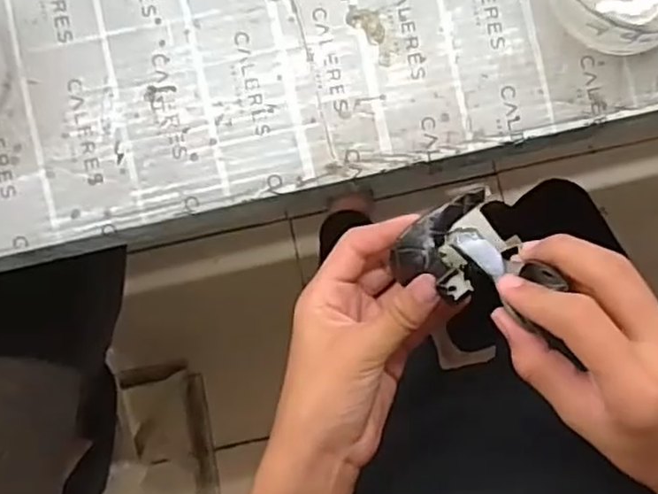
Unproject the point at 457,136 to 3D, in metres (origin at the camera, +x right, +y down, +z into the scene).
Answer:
(0.087, -0.072, 0.445)

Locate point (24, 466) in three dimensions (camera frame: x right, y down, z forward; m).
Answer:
(-0.246, 0.184, 0.621)

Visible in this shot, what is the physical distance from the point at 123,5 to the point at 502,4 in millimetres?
250

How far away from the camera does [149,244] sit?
1.264 m

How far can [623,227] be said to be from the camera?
48.19 inches

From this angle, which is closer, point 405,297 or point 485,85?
point 405,297

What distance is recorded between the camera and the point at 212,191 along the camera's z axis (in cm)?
46.8

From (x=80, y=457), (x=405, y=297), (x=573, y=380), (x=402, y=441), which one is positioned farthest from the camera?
(x=80, y=457)

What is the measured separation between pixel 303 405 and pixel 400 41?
0.802ft

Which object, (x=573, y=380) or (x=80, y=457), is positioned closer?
(x=573, y=380)

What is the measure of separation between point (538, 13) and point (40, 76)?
32.9cm

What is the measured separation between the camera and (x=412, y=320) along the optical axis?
35.8 centimetres

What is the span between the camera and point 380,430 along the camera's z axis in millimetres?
388

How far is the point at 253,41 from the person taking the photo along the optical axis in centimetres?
47.1

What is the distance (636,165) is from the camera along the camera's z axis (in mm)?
1241

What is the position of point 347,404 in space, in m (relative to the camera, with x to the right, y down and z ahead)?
(0.012, 0.082, 0.358)

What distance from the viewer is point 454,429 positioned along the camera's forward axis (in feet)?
1.284

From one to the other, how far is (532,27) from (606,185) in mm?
884

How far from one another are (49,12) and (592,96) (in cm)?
36.3

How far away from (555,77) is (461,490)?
10.56 inches

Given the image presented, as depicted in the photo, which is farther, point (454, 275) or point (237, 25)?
point (237, 25)

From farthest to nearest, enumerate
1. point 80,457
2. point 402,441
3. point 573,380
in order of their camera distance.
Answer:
point 80,457 > point 402,441 > point 573,380

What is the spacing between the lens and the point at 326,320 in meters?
0.378
